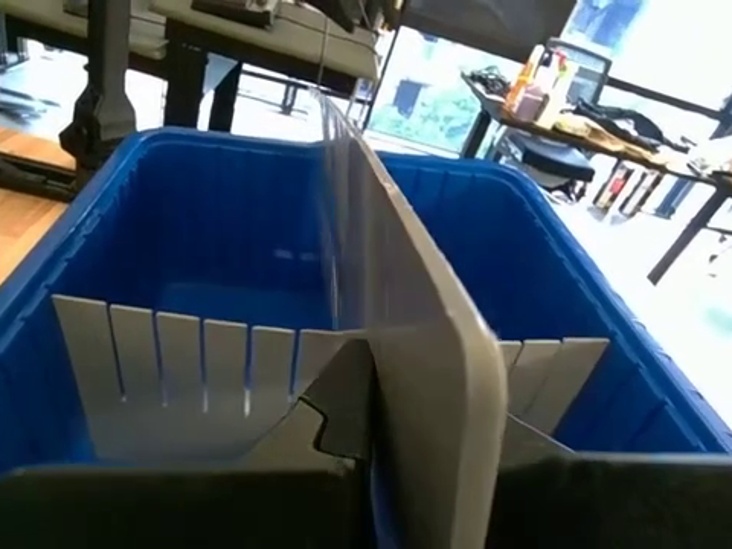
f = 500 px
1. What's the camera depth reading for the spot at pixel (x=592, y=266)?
0.42 m
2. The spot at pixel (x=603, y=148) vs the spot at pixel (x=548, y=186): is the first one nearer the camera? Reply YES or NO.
YES
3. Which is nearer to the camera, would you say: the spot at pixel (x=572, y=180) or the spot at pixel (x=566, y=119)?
The spot at pixel (x=566, y=119)
